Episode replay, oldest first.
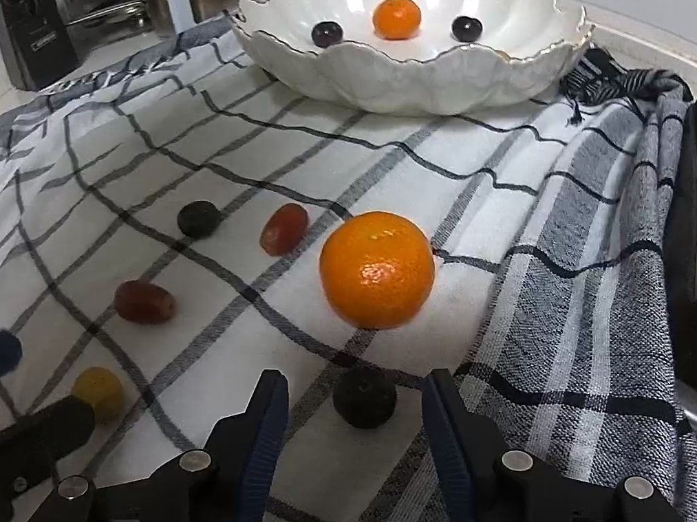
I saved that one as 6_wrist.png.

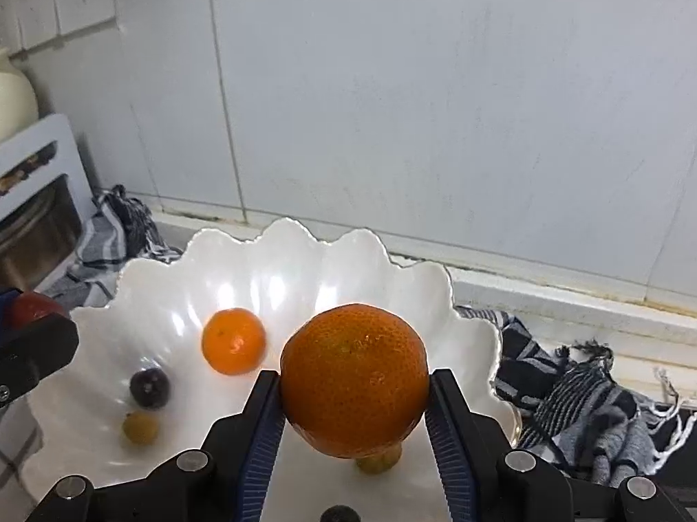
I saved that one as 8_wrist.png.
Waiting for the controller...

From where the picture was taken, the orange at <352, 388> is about 0.102 m away.
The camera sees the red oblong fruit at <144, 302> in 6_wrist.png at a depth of 0.169 m.
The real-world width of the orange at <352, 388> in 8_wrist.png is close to 0.042 m.
